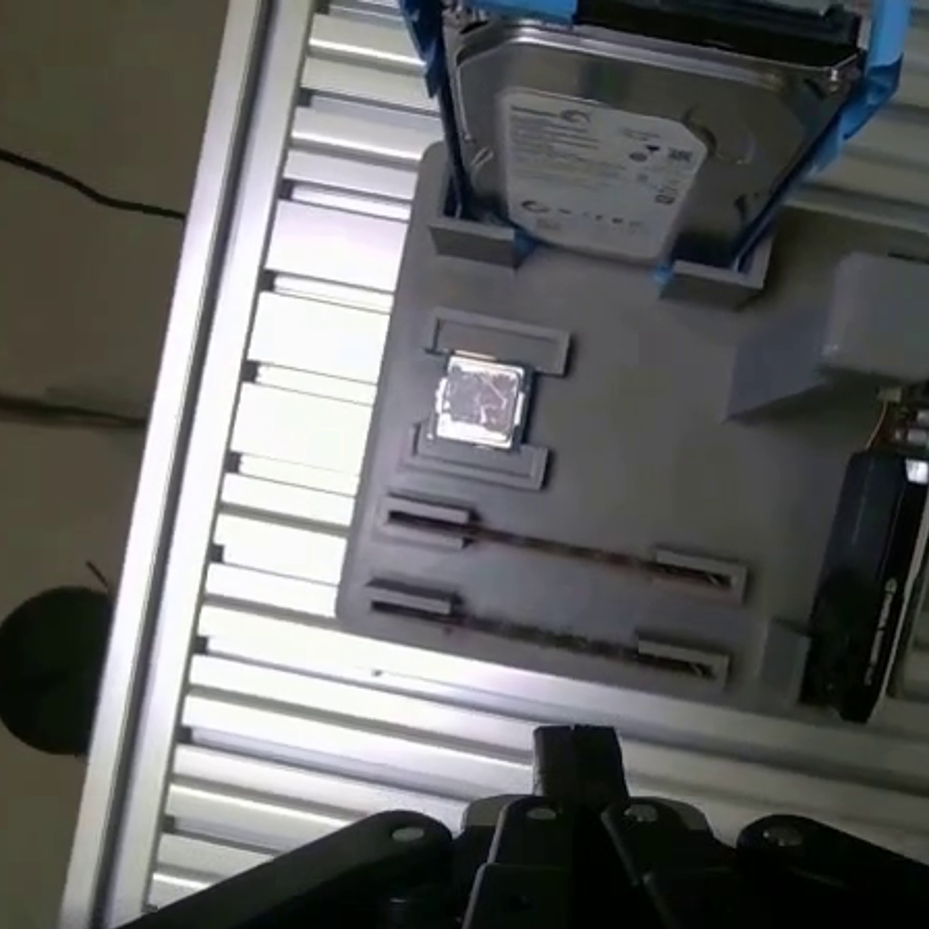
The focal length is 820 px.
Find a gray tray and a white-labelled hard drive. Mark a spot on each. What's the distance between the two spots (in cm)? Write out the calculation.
Gray tray: at (674, 446), depth ~ 33.6 cm
White-labelled hard drive: at (643, 144), depth ~ 23.1 cm
Offset in the image plane ~ 8.4 cm
Depth offset = 33.6 - 23.1 = 10.5 cm
Total distance = sqrt(offset in the image plane**2 + depth offset**2) = sqrt(8.4**2 + 10.5**2) = 13.4 cm
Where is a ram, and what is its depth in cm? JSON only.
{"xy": [558, 552], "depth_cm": 33.7}
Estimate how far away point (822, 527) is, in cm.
33.5
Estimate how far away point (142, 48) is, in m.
1.160
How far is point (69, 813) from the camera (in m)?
1.171
